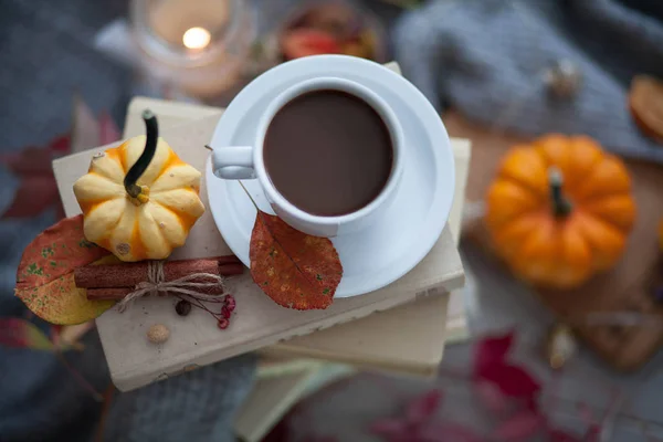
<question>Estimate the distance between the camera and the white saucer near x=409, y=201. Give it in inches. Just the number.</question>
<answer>20.6</answer>
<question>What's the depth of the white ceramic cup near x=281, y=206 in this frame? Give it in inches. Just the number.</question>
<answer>18.7</answer>
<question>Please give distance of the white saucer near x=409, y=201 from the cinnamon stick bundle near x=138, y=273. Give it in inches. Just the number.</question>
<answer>6.2</answer>
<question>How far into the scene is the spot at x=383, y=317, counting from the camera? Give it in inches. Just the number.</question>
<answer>22.7</answer>
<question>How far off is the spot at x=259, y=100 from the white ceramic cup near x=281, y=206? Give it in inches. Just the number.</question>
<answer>3.2</answer>
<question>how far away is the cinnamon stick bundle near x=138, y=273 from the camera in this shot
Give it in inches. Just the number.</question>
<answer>19.9</answer>
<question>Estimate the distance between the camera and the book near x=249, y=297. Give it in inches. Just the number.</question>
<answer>20.6</answer>
